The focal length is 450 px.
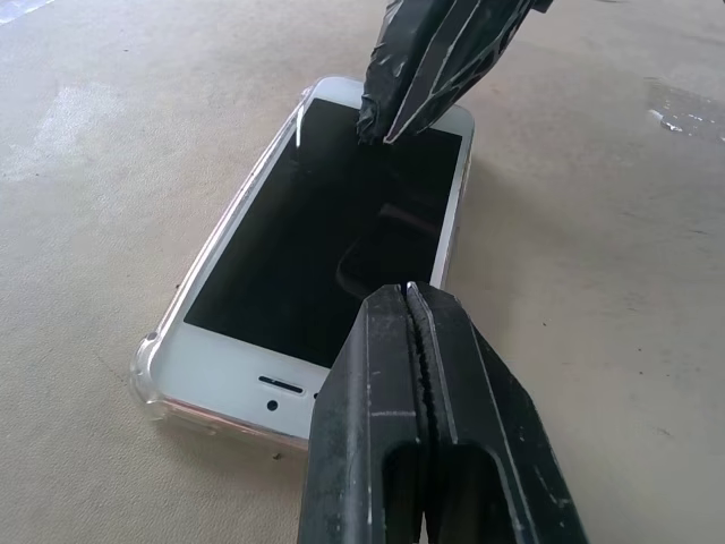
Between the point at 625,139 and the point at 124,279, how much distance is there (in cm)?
19.1

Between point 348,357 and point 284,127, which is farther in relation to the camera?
point 284,127

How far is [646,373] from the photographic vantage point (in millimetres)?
117

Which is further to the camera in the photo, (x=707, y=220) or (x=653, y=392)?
(x=707, y=220)

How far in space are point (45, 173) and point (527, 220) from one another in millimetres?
151

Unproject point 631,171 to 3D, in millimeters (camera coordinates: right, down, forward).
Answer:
(102, -39, 169)

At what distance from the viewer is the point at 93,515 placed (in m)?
0.085

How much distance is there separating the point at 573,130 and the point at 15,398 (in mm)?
201

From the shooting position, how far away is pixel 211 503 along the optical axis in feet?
0.292

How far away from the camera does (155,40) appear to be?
0.184 metres

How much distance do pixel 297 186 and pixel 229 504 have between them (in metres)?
0.083

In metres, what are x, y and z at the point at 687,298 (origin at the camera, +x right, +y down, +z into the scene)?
(0.098, 0.007, 0.134)

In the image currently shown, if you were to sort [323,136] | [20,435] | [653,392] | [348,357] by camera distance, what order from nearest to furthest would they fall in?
[348,357]
[20,435]
[653,392]
[323,136]

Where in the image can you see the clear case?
[148, 366]

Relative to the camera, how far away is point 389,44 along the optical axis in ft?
0.413

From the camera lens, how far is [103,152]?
141mm

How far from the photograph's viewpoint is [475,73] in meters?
0.128

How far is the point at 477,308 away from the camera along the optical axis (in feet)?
0.403
